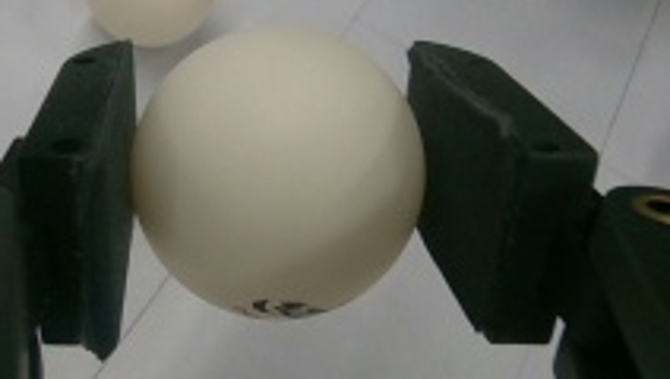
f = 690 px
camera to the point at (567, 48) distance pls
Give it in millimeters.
260 millimeters
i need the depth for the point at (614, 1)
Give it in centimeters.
28.0 centimeters
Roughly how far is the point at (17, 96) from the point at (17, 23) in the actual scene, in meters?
0.028 meters
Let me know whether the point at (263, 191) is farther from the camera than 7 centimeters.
yep
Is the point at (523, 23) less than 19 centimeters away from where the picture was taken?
nope
